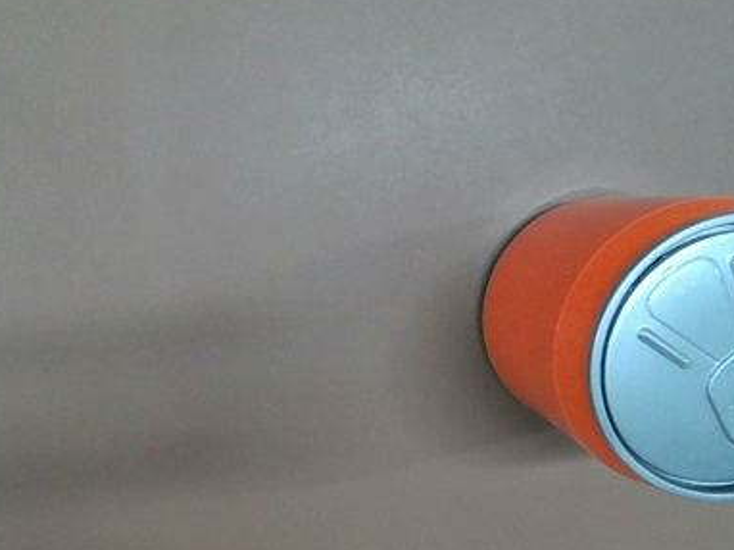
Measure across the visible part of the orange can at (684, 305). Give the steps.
Actual size ≈ 16.8 cm
Edge pixels: (684, 199), (684, 493)
Size in the image = 493 - 199 = 294 px
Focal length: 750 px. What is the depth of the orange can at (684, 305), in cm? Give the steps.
Distance from the camera = focal length · actual size / size in the image = 750 · 16.8 / 294 = 42.9 cm
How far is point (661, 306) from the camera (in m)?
0.397
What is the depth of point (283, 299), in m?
0.603
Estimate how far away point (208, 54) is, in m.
0.559
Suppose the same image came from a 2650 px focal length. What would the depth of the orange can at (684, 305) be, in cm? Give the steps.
Distance from the camera = focal length · actual size / size in the image = 2650 · 16.8 / 294 = 151.4 cm
